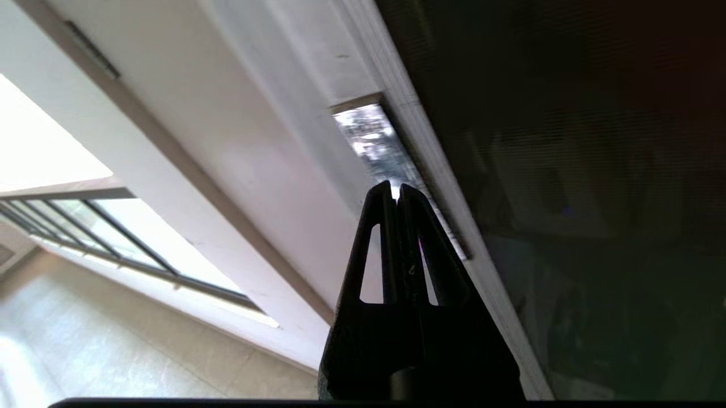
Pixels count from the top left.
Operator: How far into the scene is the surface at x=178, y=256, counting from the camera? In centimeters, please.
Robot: 176.7 cm
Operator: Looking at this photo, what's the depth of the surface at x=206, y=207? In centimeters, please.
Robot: 83.7 cm
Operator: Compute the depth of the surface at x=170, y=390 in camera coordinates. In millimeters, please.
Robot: 2176 mm
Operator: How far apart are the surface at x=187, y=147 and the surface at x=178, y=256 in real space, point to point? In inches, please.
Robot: 48.6 in
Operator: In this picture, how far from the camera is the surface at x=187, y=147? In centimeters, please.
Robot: 72.2 cm
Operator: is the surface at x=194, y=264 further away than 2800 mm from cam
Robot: nope
